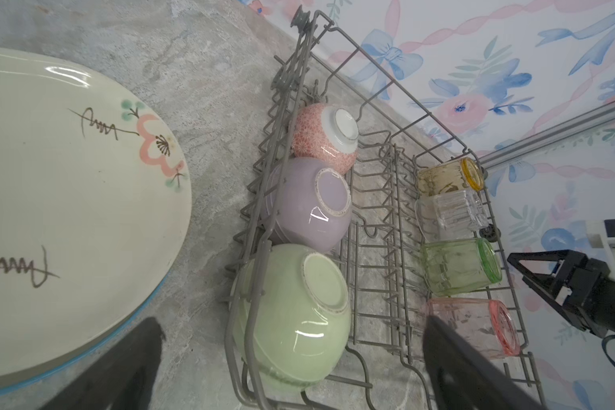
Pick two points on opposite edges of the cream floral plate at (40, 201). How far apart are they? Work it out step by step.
Real span ≈ 20.3 cm
Edge pixels: (53, 57), (53, 371)
Span in pixels = 371 − 57 = 314 px
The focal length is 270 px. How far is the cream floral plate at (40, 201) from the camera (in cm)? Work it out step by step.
Depth = focal length × real span ÷ span in pixels = 270 × 20.3 ÷ 314 = 17.5 cm
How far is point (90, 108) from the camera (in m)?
0.221
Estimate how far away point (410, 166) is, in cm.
56.6
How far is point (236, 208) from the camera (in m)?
0.299
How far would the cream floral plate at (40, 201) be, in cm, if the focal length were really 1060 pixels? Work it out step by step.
Depth = focal length × real span ÷ span in pixels = 1060 × 20.3 ÷ 314 = 68.5 cm
